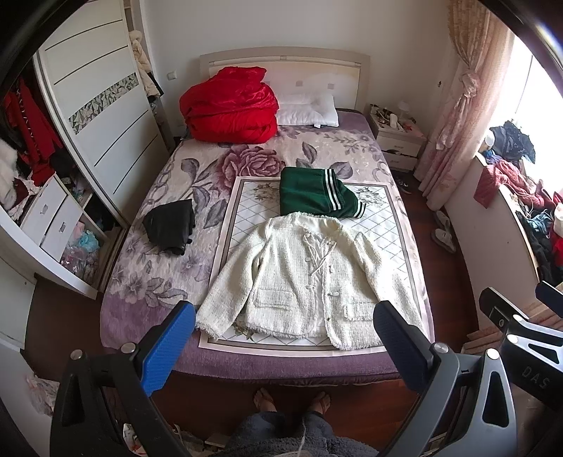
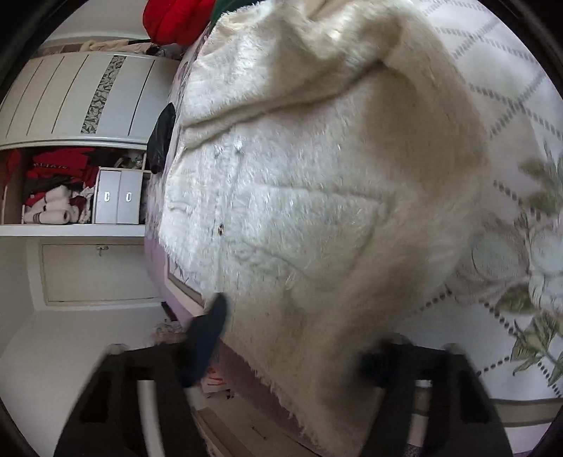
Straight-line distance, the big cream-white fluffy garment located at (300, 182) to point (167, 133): 70.7 centimeters.
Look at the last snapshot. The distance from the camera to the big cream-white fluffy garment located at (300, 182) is 17.6 centimeters.
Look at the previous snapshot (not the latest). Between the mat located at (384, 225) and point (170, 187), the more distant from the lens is point (170, 187).
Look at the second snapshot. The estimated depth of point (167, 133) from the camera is 62.9 centimeters.
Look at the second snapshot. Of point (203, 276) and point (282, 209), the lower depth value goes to point (282, 209).
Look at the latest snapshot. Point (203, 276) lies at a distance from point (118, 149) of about 173.0 centimeters.
